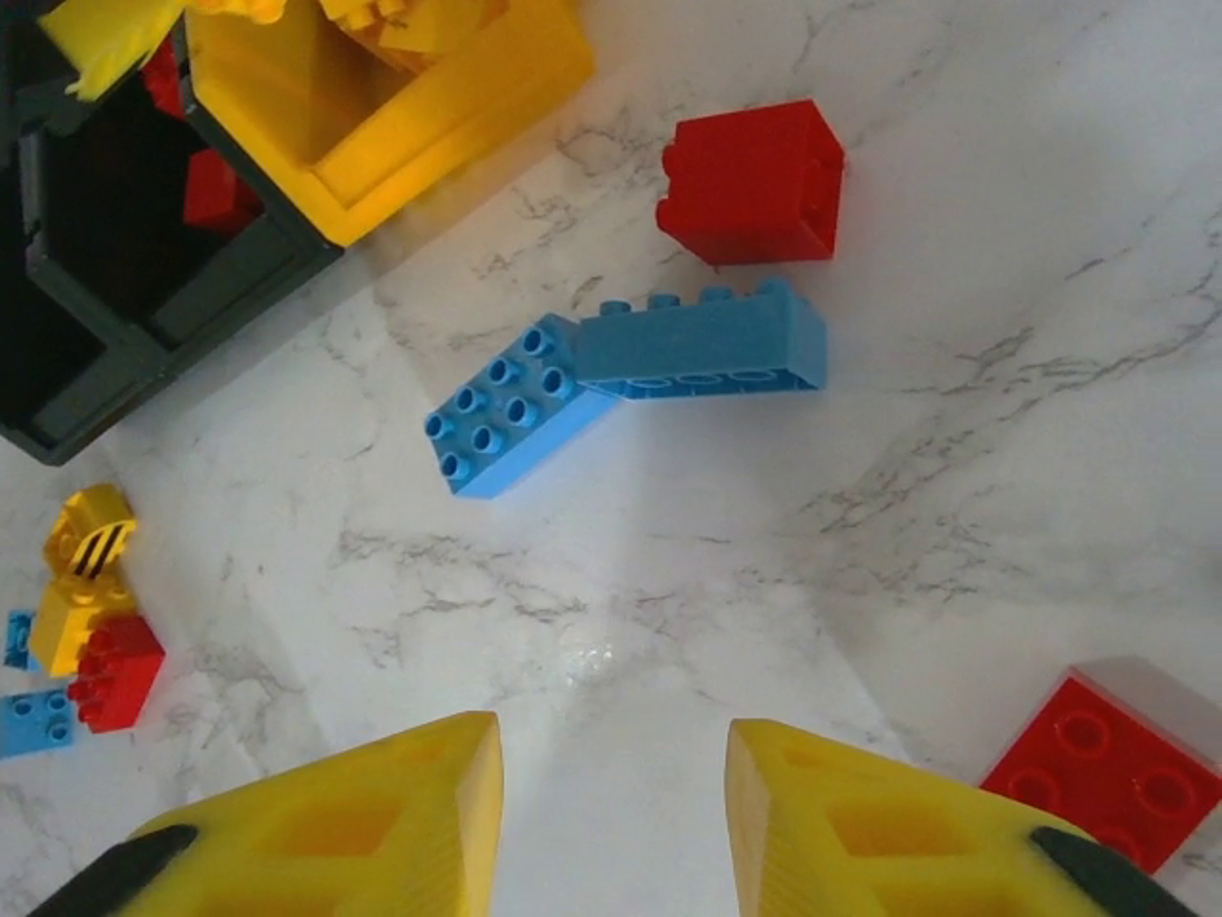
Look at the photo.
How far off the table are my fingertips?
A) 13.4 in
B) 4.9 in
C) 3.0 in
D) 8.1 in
B
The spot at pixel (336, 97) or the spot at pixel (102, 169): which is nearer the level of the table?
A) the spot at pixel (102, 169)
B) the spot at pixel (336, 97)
B
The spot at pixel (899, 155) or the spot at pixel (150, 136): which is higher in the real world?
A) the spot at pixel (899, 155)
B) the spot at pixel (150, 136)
B
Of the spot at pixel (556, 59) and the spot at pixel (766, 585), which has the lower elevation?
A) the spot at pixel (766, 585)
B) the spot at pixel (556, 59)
A
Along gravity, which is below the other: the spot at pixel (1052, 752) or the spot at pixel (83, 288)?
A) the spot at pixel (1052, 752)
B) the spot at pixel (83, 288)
A
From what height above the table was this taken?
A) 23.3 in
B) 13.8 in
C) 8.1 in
C
